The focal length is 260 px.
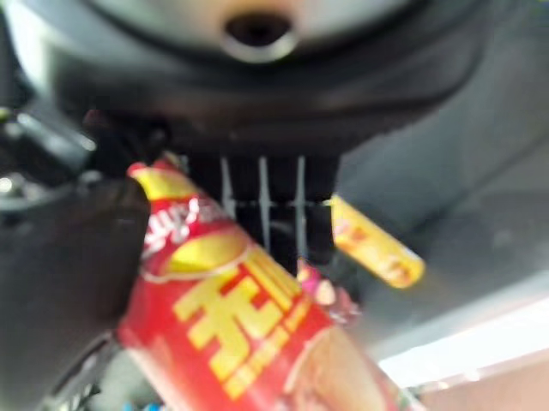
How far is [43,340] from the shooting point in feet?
0.176

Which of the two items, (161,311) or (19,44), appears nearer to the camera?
(19,44)

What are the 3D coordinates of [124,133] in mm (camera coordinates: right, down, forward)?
(-36, -20, 63)

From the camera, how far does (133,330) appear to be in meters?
0.073

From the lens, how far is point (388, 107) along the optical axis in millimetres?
56

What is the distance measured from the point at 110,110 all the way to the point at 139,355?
0.066 meters

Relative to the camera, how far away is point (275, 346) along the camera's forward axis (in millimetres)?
68

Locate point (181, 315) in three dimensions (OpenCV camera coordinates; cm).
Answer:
(-2.5, 2.7, 7.0)

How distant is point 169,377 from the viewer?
0.224 ft

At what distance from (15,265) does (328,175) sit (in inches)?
3.74

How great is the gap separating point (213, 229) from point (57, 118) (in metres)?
0.046

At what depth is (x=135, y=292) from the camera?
0.241 feet

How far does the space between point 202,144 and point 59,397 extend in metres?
0.075

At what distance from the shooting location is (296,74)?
0.163 feet

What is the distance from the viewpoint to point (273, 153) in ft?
0.256

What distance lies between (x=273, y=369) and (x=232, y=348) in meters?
0.011

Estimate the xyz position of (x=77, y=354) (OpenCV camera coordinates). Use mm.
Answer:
(-48, 34, 64)

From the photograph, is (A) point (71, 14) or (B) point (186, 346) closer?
(A) point (71, 14)

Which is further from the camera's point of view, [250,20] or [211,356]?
[211,356]

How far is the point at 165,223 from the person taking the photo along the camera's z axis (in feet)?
0.252

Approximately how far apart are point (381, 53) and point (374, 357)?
47.5 centimetres
